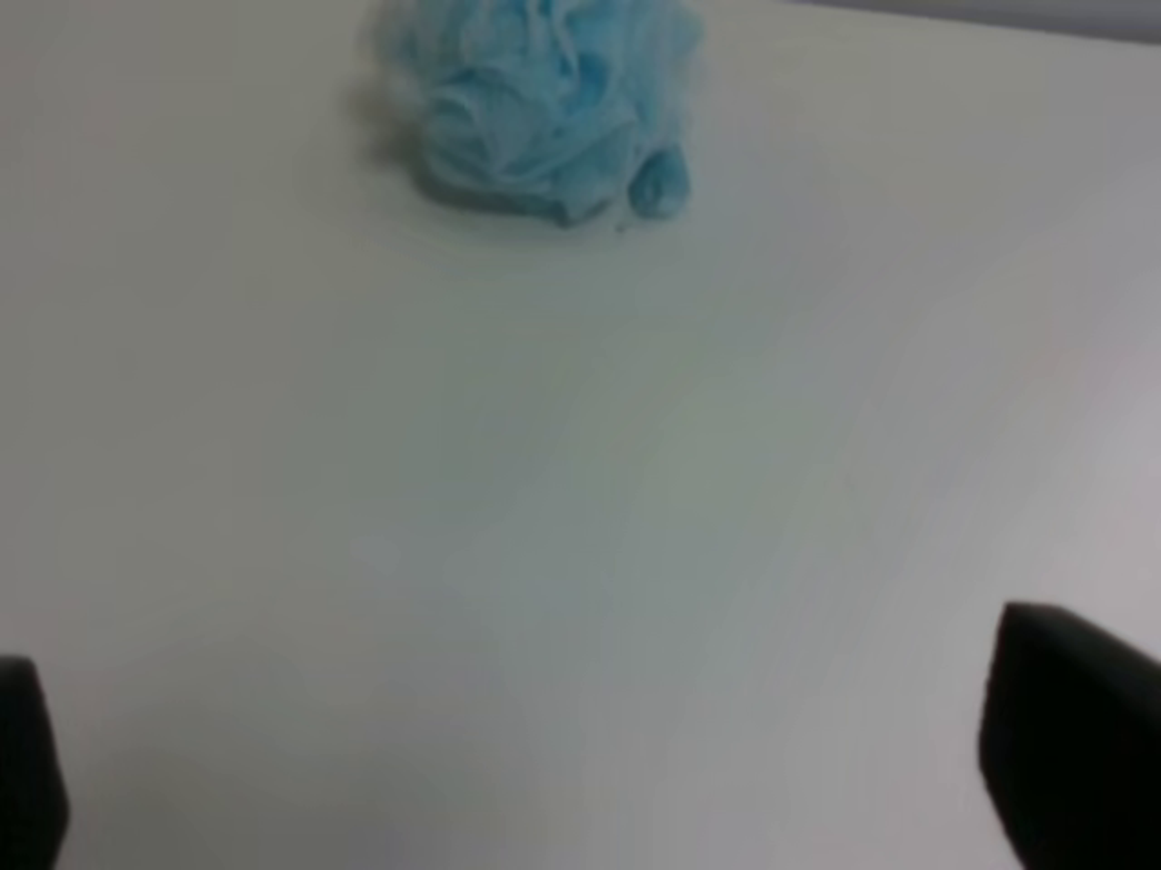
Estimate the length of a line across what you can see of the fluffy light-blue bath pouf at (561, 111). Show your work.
Real size: about 12.2 cm
Edges: (412, 111), (681, 111)
Size in the image = 681 - 412 = 269 px
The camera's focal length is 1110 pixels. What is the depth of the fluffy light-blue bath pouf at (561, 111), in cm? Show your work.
Depth = focal length * real size / size in the image = 1110 * 12.2 / 269 = 50.3 cm
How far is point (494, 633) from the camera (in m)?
0.405
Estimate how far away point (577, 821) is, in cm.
36.5
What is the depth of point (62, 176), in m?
0.552
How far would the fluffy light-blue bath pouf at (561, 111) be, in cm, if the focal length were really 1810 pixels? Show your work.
Depth = focal length * real size / size in the image = 1810 * 12.2 / 269 = 82.1 cm
